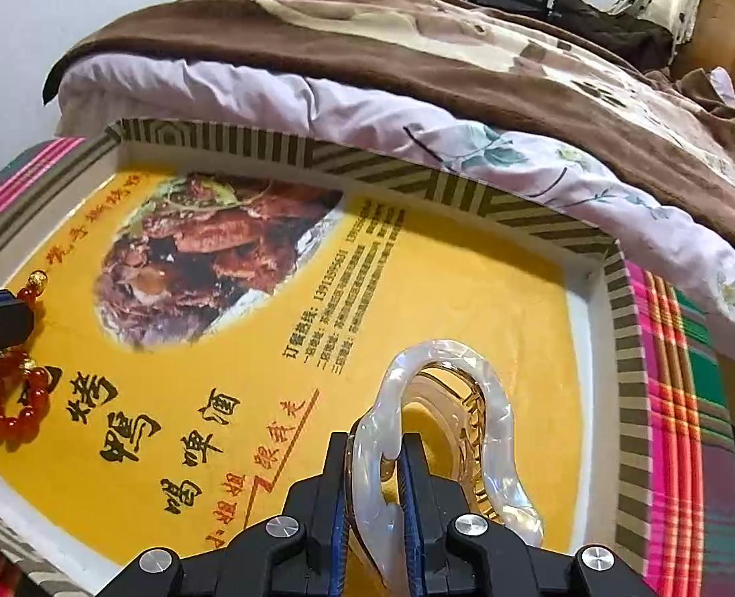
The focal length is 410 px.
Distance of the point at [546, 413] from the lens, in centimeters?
~15.8cm.

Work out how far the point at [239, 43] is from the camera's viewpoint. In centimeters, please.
~55.0cm.

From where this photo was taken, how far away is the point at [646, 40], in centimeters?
~149.2cm.

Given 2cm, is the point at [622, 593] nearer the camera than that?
Nope.

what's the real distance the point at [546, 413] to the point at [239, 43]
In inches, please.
~26.3in.

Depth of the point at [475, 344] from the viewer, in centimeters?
~17.7cm.

